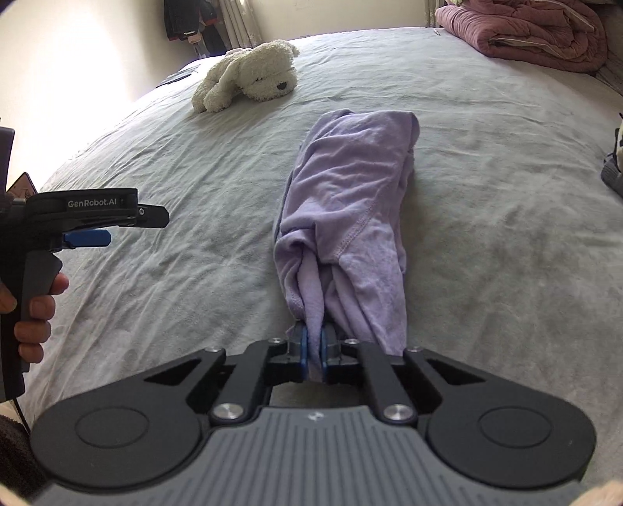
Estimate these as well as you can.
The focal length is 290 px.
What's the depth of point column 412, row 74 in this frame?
47.1 cm
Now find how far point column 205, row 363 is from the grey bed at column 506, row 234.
22.1 cm
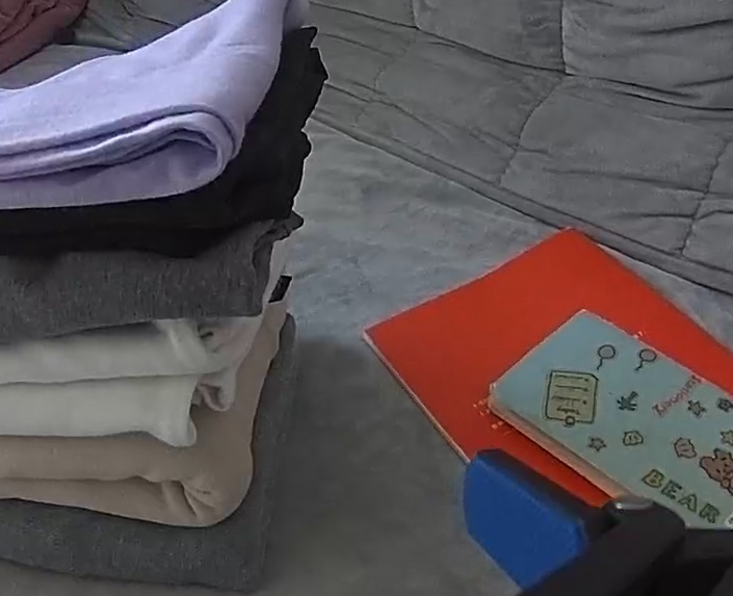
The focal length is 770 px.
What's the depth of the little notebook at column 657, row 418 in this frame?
36.2 cm
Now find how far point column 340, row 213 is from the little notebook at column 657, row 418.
26.5 cm
